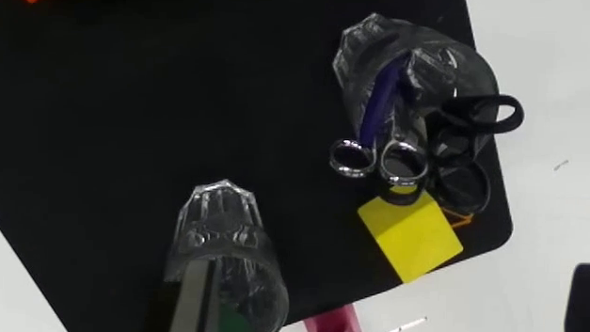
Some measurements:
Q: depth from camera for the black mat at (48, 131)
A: It's 448mm away.
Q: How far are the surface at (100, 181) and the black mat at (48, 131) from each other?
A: Around 51mm.
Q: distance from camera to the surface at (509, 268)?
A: 548mm from the camera.
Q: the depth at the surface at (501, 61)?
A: I'd estimate 471mm.
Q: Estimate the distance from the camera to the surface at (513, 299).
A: Roughly 562mm.
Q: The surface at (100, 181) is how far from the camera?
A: It's 468mm away.
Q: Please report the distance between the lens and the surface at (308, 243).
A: I'd estimate 511mm.
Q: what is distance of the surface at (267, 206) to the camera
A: The camera is 493mm from the surface at (267, 206).
